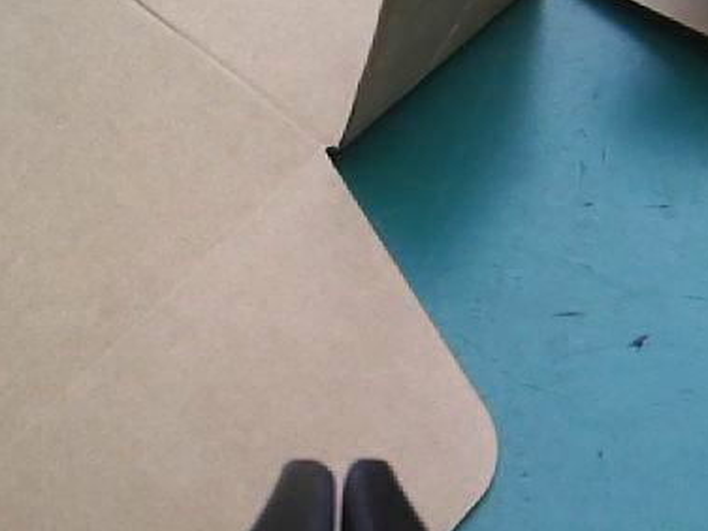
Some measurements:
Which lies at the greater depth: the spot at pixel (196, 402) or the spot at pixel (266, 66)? the spot at pixel (266, 66)
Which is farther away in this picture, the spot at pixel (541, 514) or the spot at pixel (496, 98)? the spot at pixel (496, 98)
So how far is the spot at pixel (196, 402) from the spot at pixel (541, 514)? 0.092 m
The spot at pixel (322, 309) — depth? 0.255 m
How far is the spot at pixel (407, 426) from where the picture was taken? 0.239 m
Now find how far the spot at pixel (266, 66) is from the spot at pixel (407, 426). 0.124 m
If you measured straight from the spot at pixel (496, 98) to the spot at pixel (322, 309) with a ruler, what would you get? 0.086 m
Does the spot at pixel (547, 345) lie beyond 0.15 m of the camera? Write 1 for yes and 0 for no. 1
